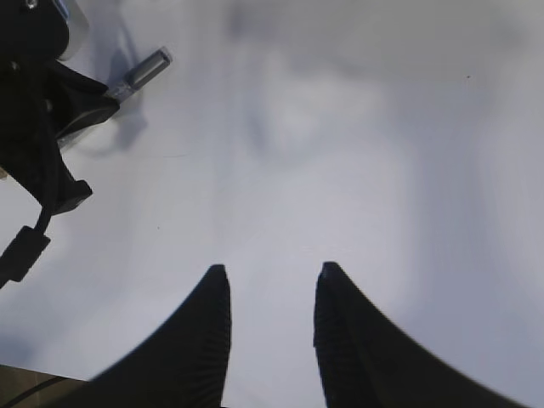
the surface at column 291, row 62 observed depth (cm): 29
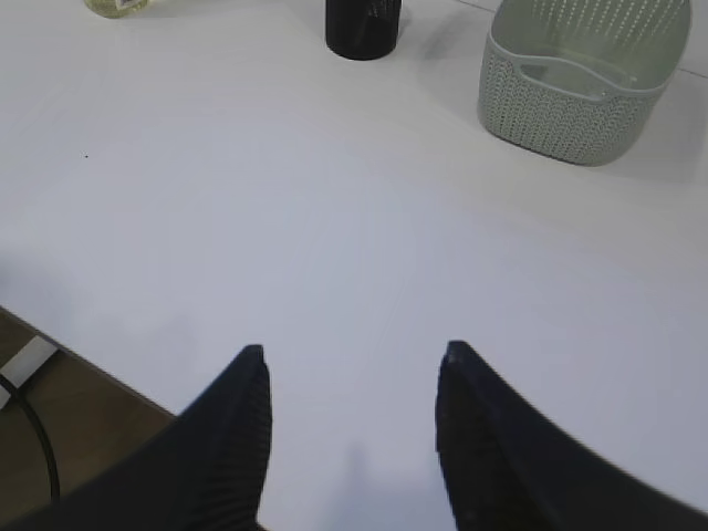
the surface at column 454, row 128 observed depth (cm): 51
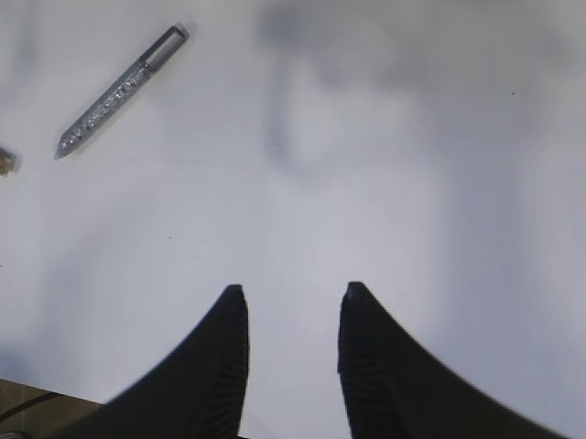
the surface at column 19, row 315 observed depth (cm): 37
